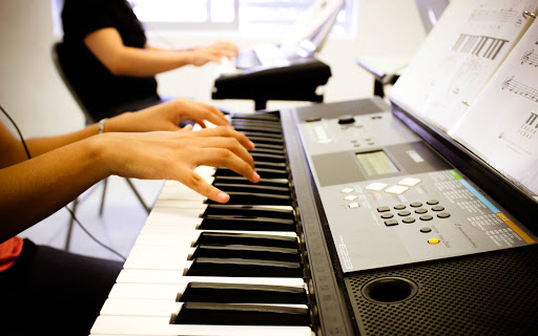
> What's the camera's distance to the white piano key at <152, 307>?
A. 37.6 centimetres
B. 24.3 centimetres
A. 37.6 centimetres
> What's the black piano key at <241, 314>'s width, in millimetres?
13 millimetres
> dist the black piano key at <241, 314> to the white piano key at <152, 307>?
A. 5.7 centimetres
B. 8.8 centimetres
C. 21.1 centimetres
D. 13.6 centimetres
A. 5.7 centimetres
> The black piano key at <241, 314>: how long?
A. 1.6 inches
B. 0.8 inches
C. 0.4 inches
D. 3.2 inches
D. 3.2 inches
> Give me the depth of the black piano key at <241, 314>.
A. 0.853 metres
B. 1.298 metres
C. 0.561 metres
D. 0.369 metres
D. 0.369 metres
